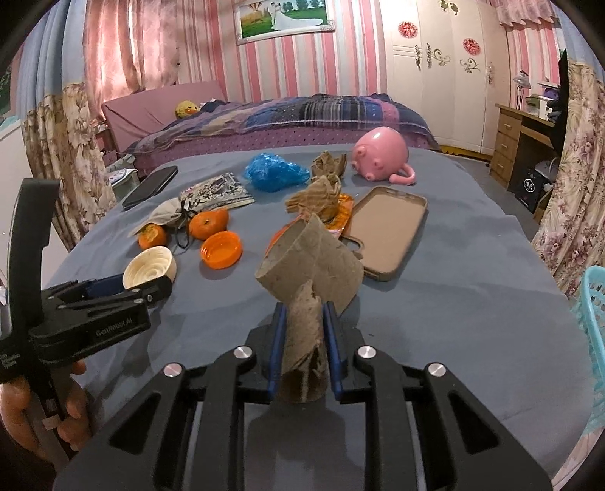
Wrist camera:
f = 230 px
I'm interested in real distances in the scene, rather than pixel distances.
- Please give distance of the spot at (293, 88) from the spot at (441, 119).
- 6.3 ft.
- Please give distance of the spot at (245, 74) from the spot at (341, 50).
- 4.4 ft.
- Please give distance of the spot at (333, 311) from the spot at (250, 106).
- 8.4 ft.
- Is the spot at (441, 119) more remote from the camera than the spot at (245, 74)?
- No.
